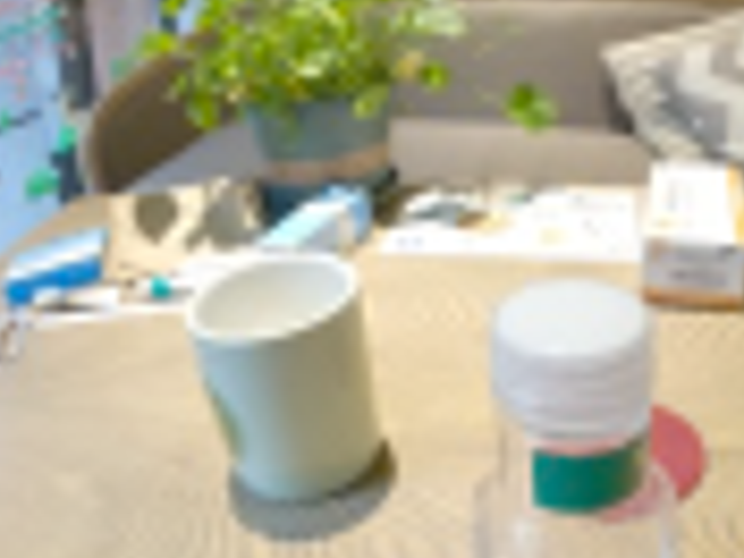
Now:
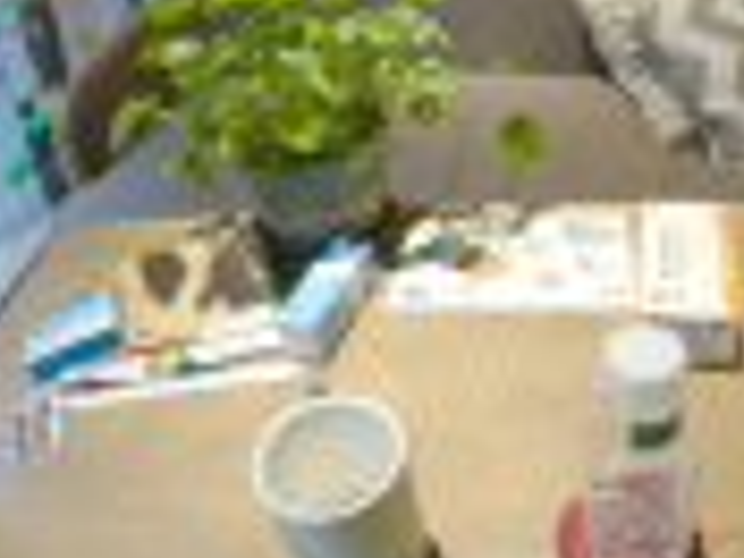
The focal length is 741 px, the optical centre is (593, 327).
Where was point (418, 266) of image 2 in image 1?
[415, 224]
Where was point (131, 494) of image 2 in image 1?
[74, 394]
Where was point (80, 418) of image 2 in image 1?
[45, 333]
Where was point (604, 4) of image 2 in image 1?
[629, 57]
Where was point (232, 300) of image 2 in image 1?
[220, 241]
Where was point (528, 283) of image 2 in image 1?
[529, 239]
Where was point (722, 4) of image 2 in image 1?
out of view
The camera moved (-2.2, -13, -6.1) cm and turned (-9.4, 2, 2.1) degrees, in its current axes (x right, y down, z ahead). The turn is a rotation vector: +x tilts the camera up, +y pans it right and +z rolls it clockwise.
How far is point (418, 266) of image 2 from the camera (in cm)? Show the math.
Same point in image 1: (415, 224)
Lens distortion: small
With the camera's turn undone = (415, 224) rotated by (9.4, -2, -2.1) degrees = (374, 102)
Parallax in y = 102 - 266 = -164 px
Pixels from centre = 102 - 327 = -225 px
Depth = (focal length * move down - pixels from centre * move ahead) / parallax = (741 * (-13) - (-225) * (-6.1)) / (-164) = (-9633 - 1372.5) / (-164) = -11005.5 / (-164) = 67.1 cm
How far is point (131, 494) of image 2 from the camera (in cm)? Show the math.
Same point in image 1: (74, 394)
Lens distortion: too large to triangulate
Depth by eye ≈ 45.4 cm
